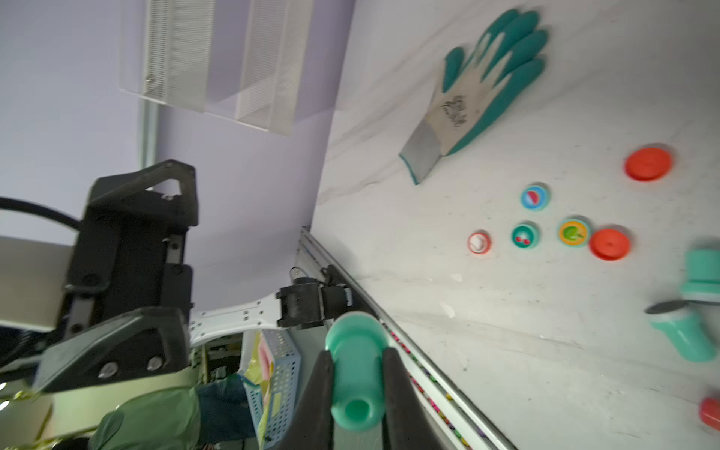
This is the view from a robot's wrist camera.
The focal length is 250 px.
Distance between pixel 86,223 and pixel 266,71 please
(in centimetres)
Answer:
52.3 centimetres
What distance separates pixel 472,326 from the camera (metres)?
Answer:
0.325 metres
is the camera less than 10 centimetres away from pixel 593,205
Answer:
no
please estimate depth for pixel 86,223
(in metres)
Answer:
0.170 metres
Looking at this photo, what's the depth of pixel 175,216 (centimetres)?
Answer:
19.9 centimetres
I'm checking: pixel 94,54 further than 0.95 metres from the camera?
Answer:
no
